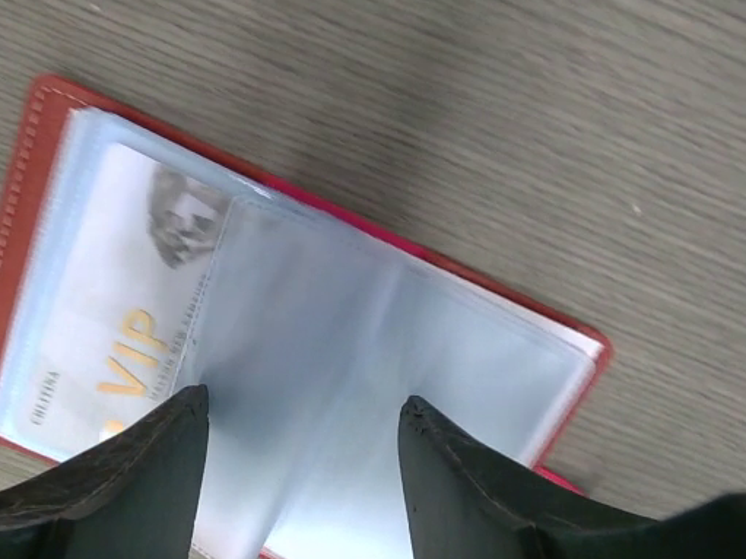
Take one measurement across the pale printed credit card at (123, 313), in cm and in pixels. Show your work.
Real span ≈ 3.6 cm
Opposite edges: (57, 289), (186, 337)
Span in pixels = √((186 − 57)² + (337 − 289)²) = 138 px
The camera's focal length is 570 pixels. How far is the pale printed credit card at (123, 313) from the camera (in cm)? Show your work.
Distance = focal length × real span ÷ span in pixels = 570 × 3.6 ÷ 138 = 14.9 cm
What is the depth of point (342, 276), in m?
0.145
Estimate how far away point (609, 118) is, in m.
0.134
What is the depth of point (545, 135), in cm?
13.6
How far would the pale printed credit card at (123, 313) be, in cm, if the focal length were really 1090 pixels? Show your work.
Distance = focal length × real span ÷ span in pixels = 1090 × 3.6 ÷ 138 = 28.4 cm
